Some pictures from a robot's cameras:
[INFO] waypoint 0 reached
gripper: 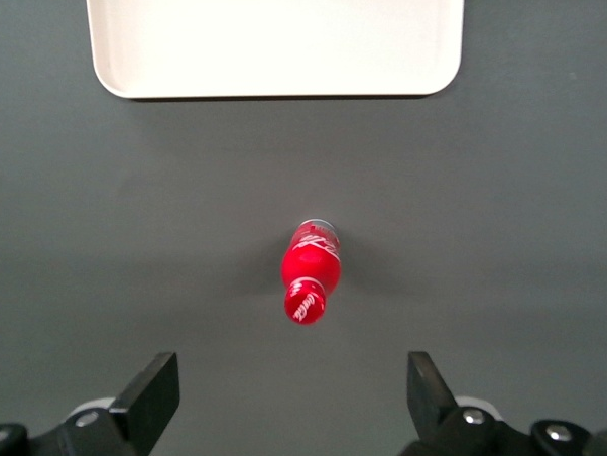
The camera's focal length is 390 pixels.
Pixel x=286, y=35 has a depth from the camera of 40.4 centimeters.
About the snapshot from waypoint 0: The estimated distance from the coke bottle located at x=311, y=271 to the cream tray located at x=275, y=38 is 25.5 centimeters.
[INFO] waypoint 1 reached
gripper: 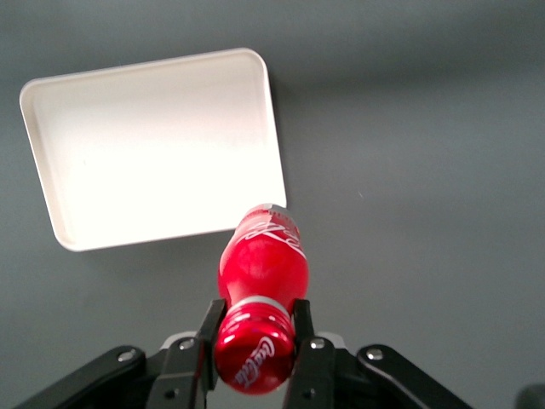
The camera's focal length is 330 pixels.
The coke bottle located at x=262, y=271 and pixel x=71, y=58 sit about 51.9 centimeters from each other.
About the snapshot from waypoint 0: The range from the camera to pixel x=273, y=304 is 46.7 centimeters.
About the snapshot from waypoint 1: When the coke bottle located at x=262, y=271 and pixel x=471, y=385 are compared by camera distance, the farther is pixel x=471, y=385.
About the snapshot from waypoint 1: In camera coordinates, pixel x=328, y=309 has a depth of 57.7 centimeters.
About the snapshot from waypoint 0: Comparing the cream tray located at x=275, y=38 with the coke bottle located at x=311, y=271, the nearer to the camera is the coke bottle.
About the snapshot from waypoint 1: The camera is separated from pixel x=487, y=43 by 51.1 centimeters.
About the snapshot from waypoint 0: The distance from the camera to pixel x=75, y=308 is 48.1 centimeters.
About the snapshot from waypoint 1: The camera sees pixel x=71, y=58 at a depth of 49.3 centimeters.
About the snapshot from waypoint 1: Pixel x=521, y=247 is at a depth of 56.9 centimeters.
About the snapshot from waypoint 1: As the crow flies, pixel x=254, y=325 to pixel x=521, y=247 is 63.1 centimeters.
